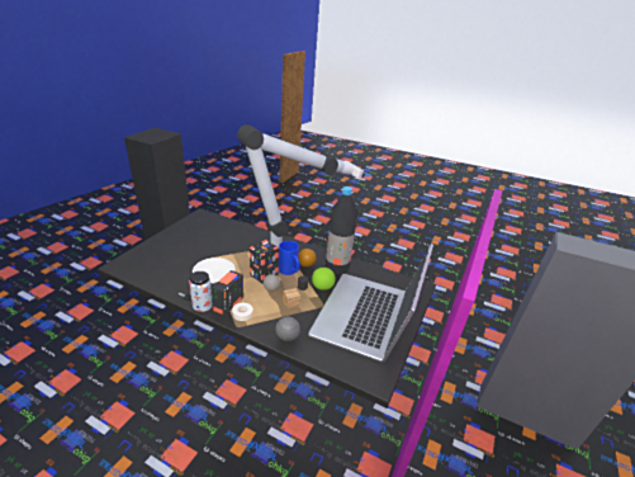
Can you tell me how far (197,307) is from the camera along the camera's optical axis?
1169mm

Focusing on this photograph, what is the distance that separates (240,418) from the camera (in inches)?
73.53

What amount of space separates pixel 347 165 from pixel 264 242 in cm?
43.5

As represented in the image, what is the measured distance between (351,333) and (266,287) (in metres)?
0.31

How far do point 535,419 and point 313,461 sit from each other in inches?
43.05

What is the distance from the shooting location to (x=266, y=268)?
1.31 metres

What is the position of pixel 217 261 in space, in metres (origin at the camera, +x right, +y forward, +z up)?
(-0.359, 1.376, -0.085)

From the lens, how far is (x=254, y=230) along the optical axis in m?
1.63

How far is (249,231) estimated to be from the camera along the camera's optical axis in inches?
63.54

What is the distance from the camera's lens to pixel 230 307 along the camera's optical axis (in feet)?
3.90

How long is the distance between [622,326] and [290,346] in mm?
1328

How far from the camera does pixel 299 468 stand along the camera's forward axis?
1.69 m

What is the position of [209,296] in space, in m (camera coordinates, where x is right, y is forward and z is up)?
(-0.329, 1.168, -0.177)

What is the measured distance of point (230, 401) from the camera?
76.38 inches

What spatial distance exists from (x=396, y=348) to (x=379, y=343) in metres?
0.05

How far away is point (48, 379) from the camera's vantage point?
1.94 meters

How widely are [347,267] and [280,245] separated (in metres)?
0.25

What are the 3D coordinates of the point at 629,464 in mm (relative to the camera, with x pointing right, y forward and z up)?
(1433, 1875, -1048)
